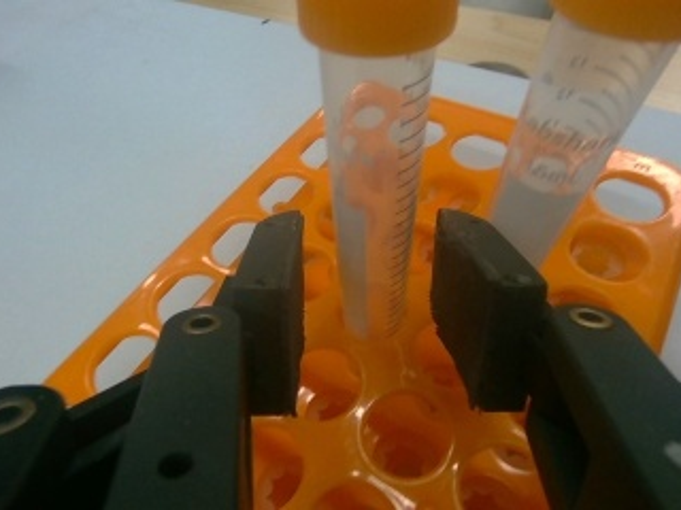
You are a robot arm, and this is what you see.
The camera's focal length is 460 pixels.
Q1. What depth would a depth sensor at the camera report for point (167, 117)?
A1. About 258 mm

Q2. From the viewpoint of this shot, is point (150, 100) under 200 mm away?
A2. Nope

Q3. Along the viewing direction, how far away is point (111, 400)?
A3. About 67 mm

